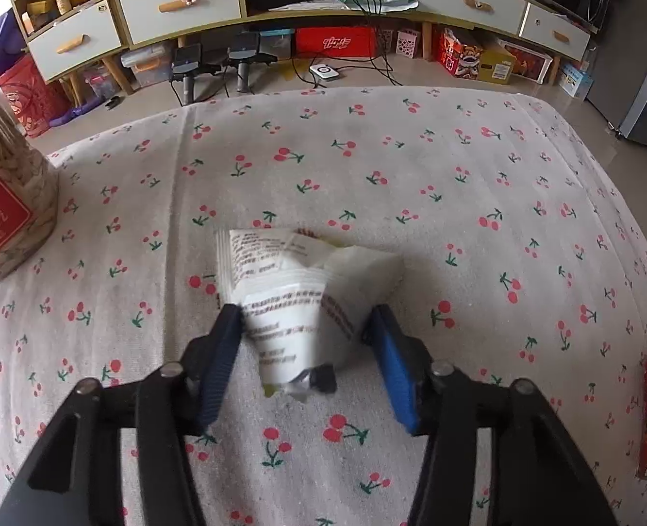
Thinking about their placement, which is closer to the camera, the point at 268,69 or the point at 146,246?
the point at 146,246

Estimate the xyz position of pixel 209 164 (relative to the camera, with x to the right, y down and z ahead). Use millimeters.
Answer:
(-69, -59, 165)

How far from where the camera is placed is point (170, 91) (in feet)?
2.50

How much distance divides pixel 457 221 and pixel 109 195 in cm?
21.2

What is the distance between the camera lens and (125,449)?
0.09 meters

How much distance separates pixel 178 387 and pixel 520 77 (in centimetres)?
151.2

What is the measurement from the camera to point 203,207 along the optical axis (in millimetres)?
151

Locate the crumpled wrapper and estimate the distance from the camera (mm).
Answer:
(289, 301), 100 mm

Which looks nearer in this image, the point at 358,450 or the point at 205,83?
the point at 358,450

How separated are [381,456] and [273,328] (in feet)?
0.23

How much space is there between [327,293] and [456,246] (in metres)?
0.09

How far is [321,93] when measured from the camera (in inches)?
7.98

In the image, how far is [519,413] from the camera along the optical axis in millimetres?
60

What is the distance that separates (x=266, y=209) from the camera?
15.4cm

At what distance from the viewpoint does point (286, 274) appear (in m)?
0.11

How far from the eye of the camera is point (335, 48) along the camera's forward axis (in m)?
0.82

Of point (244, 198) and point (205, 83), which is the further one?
point (205, 83)

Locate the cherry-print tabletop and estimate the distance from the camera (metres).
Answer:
[463,204], 0.159 metres

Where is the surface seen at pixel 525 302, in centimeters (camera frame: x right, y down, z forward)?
(10.8, 2.3, 13.3)
